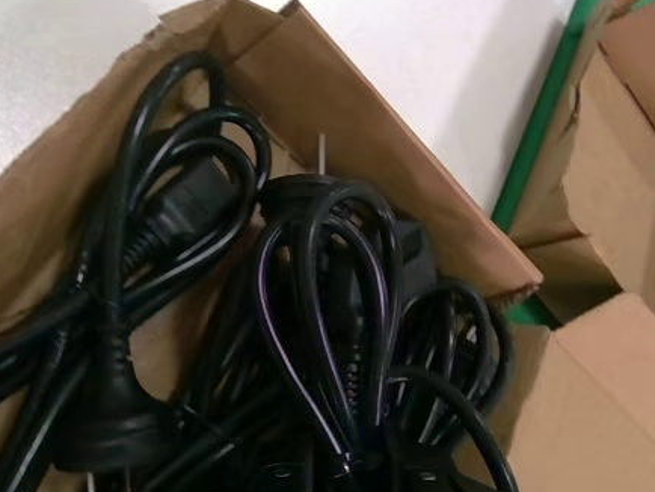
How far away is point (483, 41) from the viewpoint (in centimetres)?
39.3

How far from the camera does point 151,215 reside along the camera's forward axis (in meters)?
0.193

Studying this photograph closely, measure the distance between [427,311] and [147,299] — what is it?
114 mm

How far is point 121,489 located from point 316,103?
0.517 feet

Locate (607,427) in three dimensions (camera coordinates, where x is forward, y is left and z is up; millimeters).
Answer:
(303, -140, -91)

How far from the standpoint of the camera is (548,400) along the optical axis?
28.0cm

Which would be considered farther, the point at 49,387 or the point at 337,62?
the point at 337,62

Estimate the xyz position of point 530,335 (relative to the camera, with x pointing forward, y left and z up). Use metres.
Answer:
(0.293, -0.099, -0.044)

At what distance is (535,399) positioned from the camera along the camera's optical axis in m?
0.275

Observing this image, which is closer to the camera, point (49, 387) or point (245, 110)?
point (49, 387)

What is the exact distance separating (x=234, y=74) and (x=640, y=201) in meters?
0.371

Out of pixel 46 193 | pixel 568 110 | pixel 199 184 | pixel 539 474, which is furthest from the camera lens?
pixel 568 110

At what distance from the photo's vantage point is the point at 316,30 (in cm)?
21.6

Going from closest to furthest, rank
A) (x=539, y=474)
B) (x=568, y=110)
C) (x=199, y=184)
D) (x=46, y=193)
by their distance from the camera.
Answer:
(x=46, y=193) → (x=199, y=184) → (x=539, y=474) → (x=568, y=110)

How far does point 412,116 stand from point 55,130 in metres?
0.224

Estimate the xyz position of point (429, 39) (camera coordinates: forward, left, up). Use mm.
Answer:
(359, -62, 126)

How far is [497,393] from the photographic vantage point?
243mm

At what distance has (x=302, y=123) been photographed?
249 mm

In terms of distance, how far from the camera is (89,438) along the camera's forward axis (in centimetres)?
16.1

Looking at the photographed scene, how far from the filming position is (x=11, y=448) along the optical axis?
16.3 cm

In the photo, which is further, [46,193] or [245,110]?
[245,110]

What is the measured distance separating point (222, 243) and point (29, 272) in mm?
64

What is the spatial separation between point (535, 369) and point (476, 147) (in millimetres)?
146
